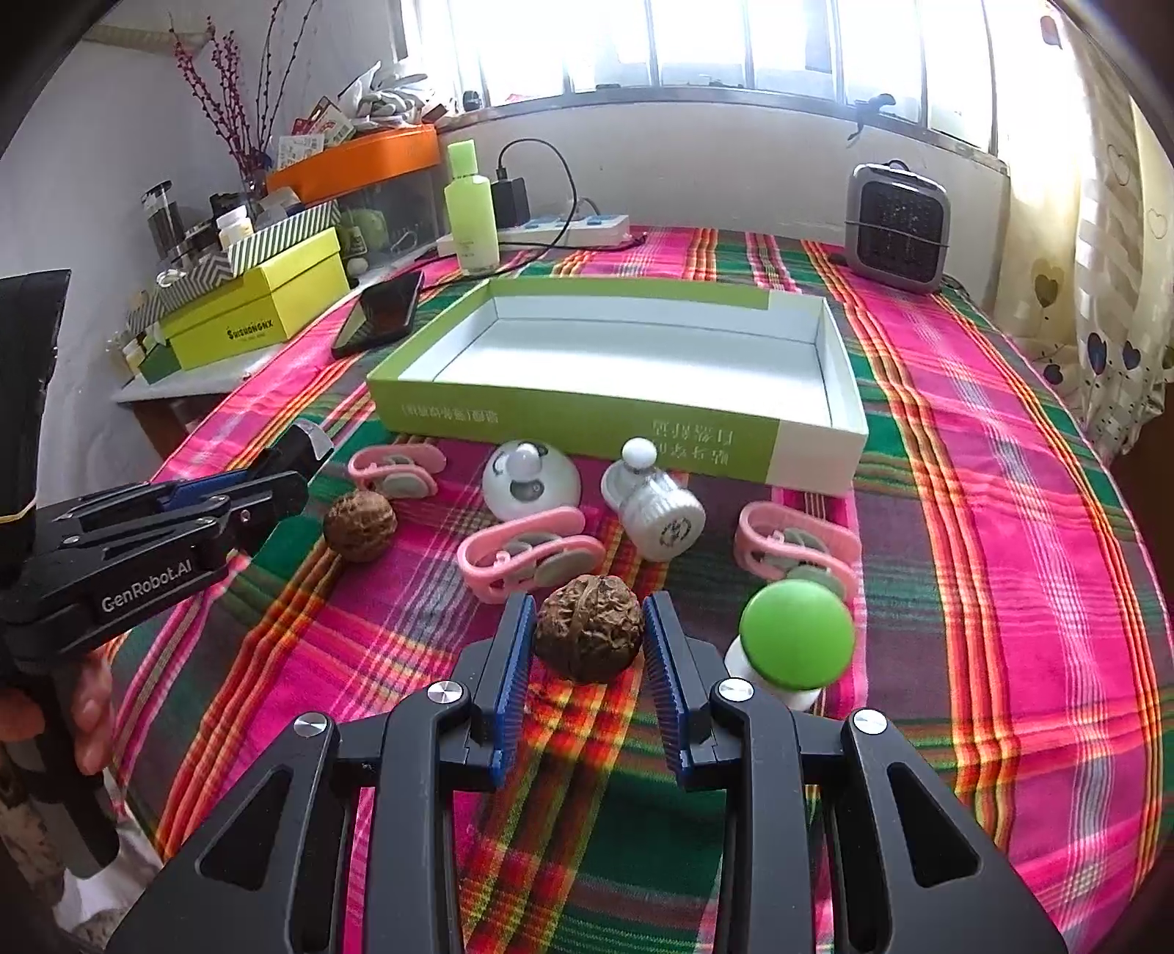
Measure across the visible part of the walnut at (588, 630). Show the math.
Real span ~ 2.8 cm
Opposite edges: (587, 682), (591, 574)
Span in pixels = sqrt((591 - 587)**2 + (682 - 574)**2) = 108 px
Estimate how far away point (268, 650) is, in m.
0.146
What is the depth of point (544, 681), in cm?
13.5
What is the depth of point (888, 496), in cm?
17.1
